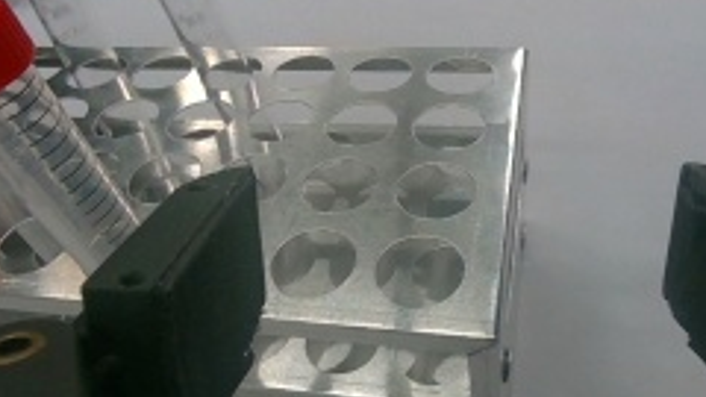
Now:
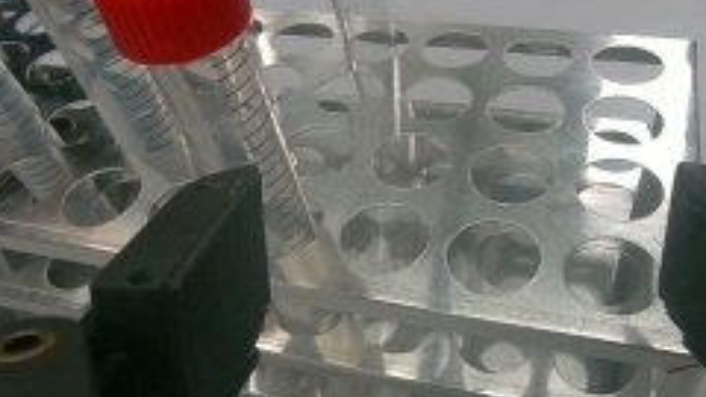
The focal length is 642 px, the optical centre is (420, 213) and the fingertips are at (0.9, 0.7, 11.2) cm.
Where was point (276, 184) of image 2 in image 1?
[99, 209]
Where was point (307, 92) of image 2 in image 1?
[161, 123]
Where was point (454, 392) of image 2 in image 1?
out of view
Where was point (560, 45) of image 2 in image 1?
[401, 61]
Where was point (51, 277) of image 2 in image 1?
out of view
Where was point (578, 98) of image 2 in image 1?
[411, 109]
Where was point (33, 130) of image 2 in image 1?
out of view
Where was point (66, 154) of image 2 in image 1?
out of view
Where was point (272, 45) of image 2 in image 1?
[129, 81]
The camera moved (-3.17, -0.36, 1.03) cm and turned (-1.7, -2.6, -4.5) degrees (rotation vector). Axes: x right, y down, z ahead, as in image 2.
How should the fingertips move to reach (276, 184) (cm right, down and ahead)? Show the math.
Match in image 1: (99, 209)
Lens distortion: small
With the camera's turn undone = (99, 209) rotated by (1.7, 2.6, 4.5) degrees = (136, 167)
Parallax in x = 136 - 276 = -140 px
Pixels from centre = 136 - 420 = -284 px
Depth = (focal length * move right - pixels from centre * move ahead) / parallax = (642 * (-3.17) - (-284) * 1.03) / (-140) = (-2035.14 - (-292.52)) / (-140) = -1742.62 / (-140) = 12.4 cm
Right of the camera = (x - centre x) * depth / focal length = (276 - 420) * 12.4 / 642 = -2.8 cm
Down from the camera = (y - centre y) * depth / focal length = (184 - 213) * 12.4 / 642 = -0.6 cm
From the fingertips = (right, down, depth) - fingertips = (-2.8, -0.6, 12.4) - (0.9, 0.7, 11.2) = (-3.7, -1.3, 1.2) cm
Is that point where the fingertips would close? no
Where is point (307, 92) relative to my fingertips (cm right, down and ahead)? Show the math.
Match in image 1: (161, 123)
Lens distortion: small
With the camera's turn undone = (161, 123) rotated by (1.7, 2.6, 4.5) degrees = (202, 86)
Parallax in x = 202 - 307 = -105 px
Pixels from centre = 202 - 420 = -218 px
Depth = (focal length * move right - pixels from centre * move ahead) / parallax = (642 * (-3.17) - (-218) * 1.03) / (-105) = (-2035.14 - (-224.54)) / (-105) = -1810.6 / (-105) = 17.2 cm
Right of the camera = (x - centre x) * depth / focal length = (307 - 420) * 17.2 / 642 = -3.0 cm
Down from the camera = (y - centre y) * depth / focal length = (92 - 213) * 17.2 / 642 = -3.2 cm
From the fingertips = (right, down, depth) - fingertips = (-3.0, -3.2, 17.2) - (0.9, 0.7, 11.2) = (-3.9, -3.9, 6.0) cm
Is that point where the fingertips would close? no
